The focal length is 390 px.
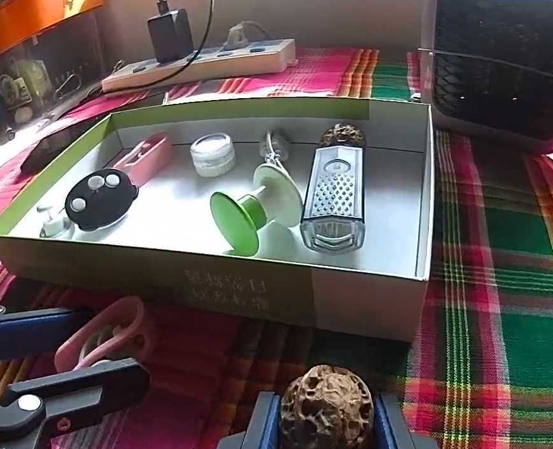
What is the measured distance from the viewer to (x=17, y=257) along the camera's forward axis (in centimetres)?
19.0

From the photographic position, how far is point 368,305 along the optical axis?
0.418ft

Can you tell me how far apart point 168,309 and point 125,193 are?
0.096 meters

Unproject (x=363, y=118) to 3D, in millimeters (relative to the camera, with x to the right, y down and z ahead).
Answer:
(53, -68, 236)

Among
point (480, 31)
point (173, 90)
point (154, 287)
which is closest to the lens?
point (154, 287)

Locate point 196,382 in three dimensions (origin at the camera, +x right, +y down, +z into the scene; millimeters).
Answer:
(-31, 58, 137)

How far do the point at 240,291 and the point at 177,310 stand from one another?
0.130ft

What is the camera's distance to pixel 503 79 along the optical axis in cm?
21.0

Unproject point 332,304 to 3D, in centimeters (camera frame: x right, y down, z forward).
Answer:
(2.0, 2.8, 13.2)

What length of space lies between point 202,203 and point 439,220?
0.431 ft

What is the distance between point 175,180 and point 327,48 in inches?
14.04

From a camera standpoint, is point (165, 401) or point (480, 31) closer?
point (165, 401)

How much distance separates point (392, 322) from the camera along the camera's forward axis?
12.9 centimetres

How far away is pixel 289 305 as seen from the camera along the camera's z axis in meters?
0.140

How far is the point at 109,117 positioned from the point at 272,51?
20.4cm

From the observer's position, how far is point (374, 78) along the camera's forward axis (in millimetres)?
379

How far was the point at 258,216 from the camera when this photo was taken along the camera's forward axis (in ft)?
0.562

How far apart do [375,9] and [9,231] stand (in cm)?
50.9

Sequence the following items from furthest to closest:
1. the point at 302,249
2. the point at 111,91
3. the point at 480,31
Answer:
the point at 111,91, the point at 480,31, the point at 302,249

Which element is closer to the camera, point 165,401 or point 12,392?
point 12,392

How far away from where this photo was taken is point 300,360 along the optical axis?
137mm

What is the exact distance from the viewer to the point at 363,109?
232 millimetres

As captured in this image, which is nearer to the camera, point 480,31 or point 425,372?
point 425,372
